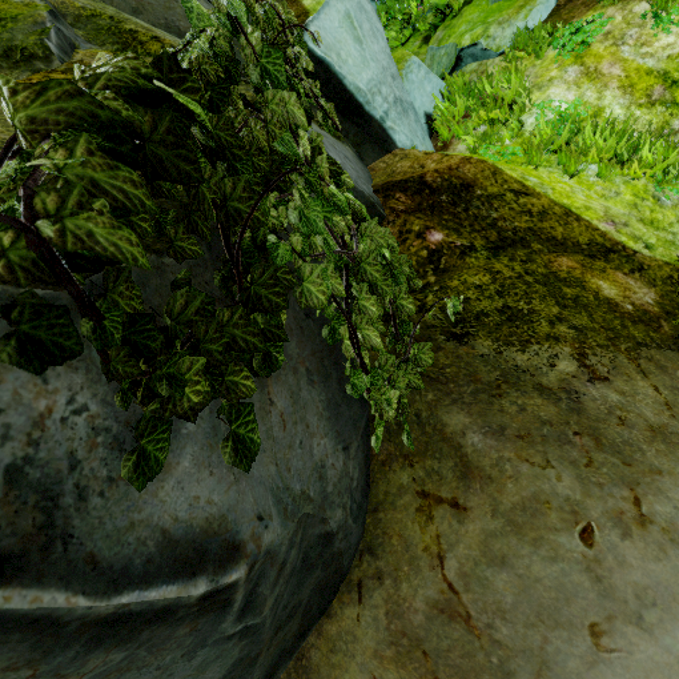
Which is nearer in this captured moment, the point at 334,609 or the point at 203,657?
the point at 203,657

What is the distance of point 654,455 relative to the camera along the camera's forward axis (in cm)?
238

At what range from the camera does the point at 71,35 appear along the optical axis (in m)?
2.31

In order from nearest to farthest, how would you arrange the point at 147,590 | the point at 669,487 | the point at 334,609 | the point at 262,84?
the point at 147,590, the point at 262,84, the point at 334,609, the point at 669,487

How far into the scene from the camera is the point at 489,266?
2828mm

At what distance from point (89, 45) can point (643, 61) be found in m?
5.90

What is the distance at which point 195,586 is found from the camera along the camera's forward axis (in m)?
0.98

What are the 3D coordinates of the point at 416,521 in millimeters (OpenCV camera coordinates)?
(367, 866, 2052)

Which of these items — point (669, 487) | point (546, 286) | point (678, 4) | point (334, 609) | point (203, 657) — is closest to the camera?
point (203, 657)

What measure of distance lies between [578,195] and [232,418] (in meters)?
4.31

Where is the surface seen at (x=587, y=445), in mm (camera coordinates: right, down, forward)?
(1309, 554, 2253)

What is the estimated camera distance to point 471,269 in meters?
2.84

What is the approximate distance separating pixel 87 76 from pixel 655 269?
4.19 meters

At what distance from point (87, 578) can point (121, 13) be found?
3285 mm

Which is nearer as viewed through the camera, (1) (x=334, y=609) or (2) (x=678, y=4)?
(1) (x=334, y=609)

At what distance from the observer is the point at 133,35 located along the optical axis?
2.52m

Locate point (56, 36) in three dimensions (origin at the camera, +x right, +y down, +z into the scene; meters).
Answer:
(-1.46, -1.57, 2.17)

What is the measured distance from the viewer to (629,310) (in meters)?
3.23

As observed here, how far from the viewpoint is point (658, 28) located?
5.08 meters

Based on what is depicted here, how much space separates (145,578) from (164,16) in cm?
427

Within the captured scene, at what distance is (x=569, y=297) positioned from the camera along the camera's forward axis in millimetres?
3002

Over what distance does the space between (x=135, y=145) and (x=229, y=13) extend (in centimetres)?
103
